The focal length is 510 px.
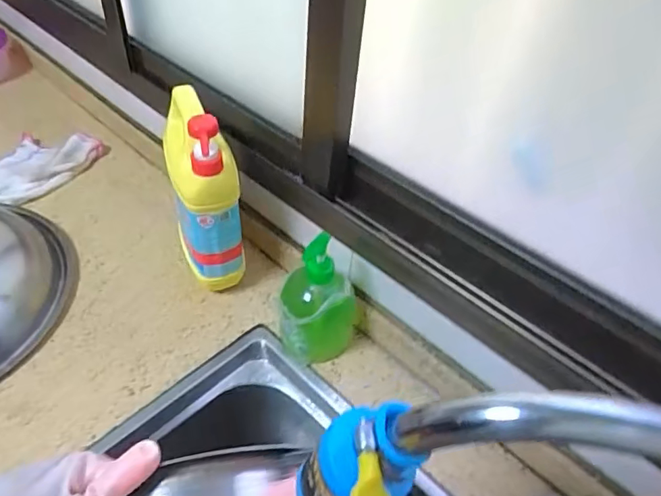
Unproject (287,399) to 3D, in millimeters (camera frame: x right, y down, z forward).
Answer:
(-51, 176, 591)

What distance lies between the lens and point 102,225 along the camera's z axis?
73.2cm

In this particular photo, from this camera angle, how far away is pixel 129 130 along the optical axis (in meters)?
0.893

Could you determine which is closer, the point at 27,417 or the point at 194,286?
the point at 27,417

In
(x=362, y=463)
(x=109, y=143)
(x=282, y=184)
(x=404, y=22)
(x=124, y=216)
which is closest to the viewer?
(x=362, y=463)

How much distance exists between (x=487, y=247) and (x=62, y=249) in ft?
1.798

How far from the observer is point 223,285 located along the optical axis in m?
0.643

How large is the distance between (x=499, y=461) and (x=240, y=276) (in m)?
0.359

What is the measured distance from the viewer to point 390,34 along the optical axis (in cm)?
50.1

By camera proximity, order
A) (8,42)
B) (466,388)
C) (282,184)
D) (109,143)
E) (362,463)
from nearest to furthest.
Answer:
(362,463) < (466,388) < (282,184) < (109,143) < (8,42)

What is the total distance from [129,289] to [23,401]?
176mm

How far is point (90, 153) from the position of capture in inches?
32.55

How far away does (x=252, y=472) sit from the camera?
1.218 ft

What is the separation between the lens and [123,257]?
68.8 centimetres

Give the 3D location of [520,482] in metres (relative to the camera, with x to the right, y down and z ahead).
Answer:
(0.188, 0.233, 0.521)

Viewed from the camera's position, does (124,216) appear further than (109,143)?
No

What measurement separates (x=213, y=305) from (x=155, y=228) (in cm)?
17.1

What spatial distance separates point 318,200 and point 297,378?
21.1 cm

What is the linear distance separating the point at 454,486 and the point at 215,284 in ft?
1.155

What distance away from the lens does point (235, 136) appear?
2.126 ft

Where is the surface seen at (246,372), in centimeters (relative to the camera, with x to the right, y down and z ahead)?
(-10.0, 14.7, 59.6)

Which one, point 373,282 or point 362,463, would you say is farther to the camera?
point 373,282

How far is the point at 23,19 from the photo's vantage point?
1010 mm
